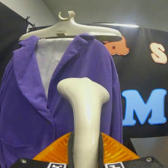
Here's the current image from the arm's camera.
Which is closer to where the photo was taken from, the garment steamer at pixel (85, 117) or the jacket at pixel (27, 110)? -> The garment steamer.
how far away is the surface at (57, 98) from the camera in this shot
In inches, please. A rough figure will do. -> 11 in.
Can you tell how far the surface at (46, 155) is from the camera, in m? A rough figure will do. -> 0.08 m.
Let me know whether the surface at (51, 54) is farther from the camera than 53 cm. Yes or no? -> No.
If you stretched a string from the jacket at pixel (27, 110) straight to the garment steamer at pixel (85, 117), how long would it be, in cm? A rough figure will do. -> 20 cm.
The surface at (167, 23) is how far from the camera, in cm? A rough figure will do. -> 192 cm.
